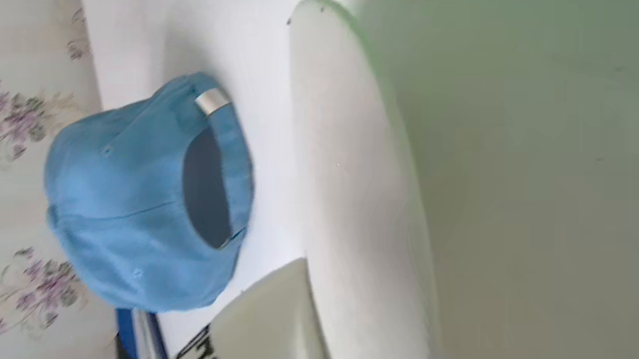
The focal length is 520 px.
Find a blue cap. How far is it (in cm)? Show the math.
Location: (136, 192)
Endpoints: (116, 109), (203, 306)
Size in the image = sqrt((203 - 116)^2 + (306 - 109)^2) = 215 px
Physical size ≈ 14.9 cm
Depth = focal length * physical size / size in the image = 520 * 14.9 / 215 = 36.0 cm
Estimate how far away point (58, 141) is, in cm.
37.6
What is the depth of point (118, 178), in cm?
33.1
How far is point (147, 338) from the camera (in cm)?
67.7
